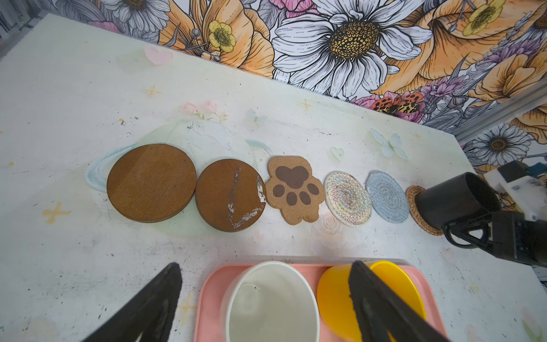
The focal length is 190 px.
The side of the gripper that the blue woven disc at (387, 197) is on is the right.
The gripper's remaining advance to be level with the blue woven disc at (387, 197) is 273 mm.
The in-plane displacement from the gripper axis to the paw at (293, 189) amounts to 50 mm to the right and 101 mm down.
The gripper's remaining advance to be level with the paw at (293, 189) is 223 mm.
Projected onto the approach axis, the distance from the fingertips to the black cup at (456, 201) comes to 226 mm.
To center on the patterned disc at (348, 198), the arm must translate right.
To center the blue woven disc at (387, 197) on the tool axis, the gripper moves 264 mm to the right and 153 mm down.
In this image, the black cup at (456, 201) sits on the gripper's right.
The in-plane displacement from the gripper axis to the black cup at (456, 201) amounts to 358 mm to the right and 130 mm down.
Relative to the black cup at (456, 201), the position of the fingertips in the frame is lower.
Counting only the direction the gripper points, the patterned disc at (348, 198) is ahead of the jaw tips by 241 mm.
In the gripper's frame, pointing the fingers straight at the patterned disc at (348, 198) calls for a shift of 161 mm to the right and 133 mm down.
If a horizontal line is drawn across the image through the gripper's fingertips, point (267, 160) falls above it.
